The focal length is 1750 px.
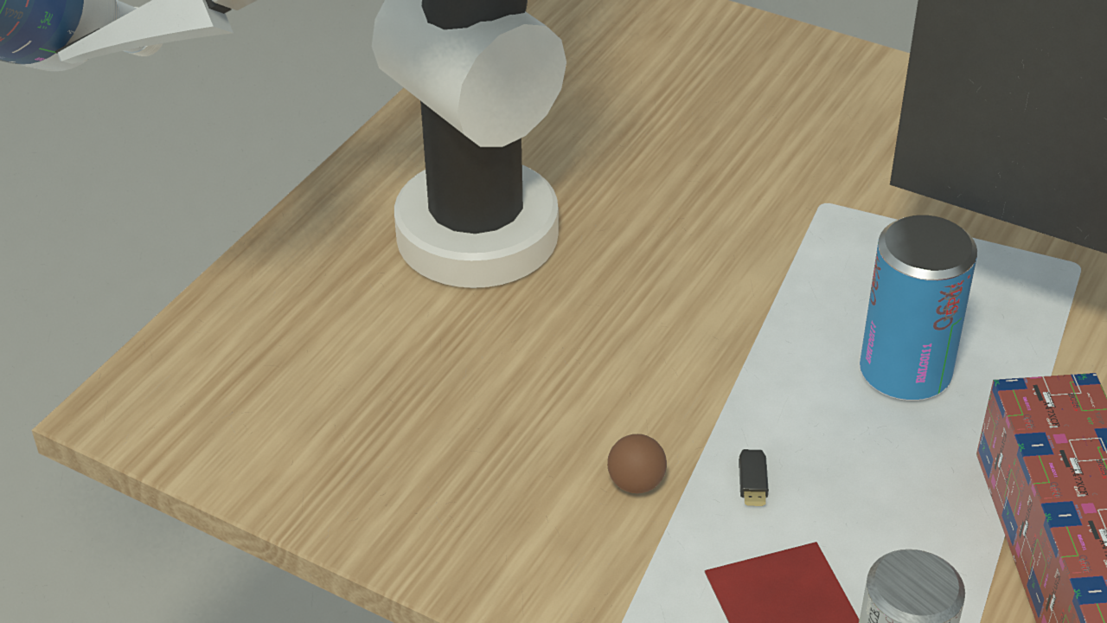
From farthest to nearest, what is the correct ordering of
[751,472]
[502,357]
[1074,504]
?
1. [502,357]
2. [751,472]
3. [1074,504]

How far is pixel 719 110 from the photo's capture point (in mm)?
1495

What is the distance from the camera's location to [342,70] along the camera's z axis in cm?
291.7

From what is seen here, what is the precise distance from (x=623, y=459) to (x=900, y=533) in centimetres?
18.7

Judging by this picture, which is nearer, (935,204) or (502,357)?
(502,357)

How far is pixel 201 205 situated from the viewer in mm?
2656

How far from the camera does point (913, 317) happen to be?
46.30 inches

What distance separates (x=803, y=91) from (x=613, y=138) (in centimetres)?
17.9

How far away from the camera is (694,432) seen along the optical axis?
3.991 ft

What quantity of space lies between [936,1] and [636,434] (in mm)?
342

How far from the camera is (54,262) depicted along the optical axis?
2.562 m

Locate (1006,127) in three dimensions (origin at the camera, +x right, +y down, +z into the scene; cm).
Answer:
(29.8, -12.1, 115.2)

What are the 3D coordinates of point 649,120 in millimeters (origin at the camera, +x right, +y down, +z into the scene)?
(81, -162, 1485)

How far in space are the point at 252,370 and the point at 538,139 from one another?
13.50 inches

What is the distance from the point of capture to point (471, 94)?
120.4 cm

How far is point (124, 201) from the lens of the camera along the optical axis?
2.666 m
